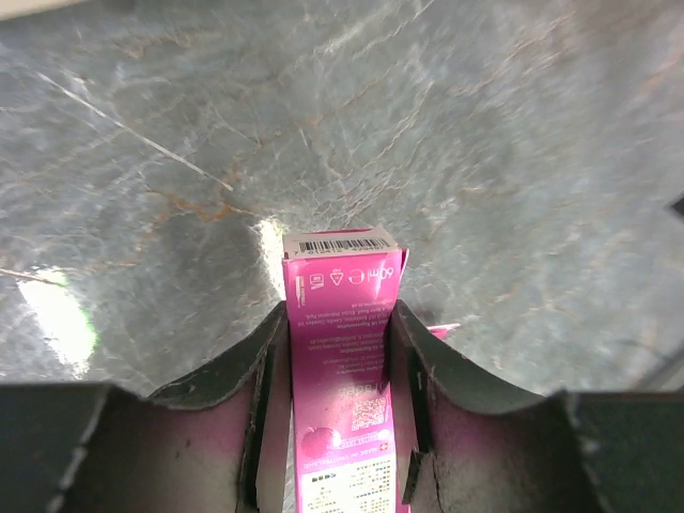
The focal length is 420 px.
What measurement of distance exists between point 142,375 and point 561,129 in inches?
13.15

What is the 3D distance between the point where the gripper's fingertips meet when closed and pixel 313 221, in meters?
0.101

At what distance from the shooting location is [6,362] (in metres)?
0.183

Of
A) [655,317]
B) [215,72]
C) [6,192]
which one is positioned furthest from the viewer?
[655,317]

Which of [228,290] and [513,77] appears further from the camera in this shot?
[513,77]

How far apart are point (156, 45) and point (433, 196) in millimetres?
177

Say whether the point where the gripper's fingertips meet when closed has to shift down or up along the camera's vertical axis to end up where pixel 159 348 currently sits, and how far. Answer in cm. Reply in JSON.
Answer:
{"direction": "down", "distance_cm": 2.7}

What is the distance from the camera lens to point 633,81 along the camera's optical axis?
0.359m

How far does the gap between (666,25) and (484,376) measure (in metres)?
0.451

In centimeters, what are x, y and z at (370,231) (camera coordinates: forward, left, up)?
(14.6, -0.8, 0.9)

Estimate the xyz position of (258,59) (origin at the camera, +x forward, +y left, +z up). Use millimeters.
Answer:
(217, 47, 104)

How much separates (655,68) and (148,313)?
0.454 meters

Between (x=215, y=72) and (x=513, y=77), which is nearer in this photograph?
(x=215, y=72)

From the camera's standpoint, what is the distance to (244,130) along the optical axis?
0.218 meters

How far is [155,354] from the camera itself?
21.0 cm

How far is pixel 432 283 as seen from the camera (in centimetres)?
28.3

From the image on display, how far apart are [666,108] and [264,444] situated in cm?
46.7

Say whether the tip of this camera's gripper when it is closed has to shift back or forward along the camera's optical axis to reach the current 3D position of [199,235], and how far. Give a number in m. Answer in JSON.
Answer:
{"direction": "forward", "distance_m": 0.064}

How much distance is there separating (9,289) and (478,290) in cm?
27.1

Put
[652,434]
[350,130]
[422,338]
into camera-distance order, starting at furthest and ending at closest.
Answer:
1. [350,130]
2. [422,338]
3. [652,434]

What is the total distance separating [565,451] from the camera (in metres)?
0.032

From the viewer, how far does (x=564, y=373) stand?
1.175ft

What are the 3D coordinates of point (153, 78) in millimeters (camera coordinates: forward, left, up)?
(196, 92, 85)

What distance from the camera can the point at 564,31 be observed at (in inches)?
12.41

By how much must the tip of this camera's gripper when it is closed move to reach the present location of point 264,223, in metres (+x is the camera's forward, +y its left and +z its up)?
(0.078, 0.044, 0.037)

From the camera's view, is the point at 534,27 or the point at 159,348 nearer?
the point at 159,348

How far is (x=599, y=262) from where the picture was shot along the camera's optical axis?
363 mm
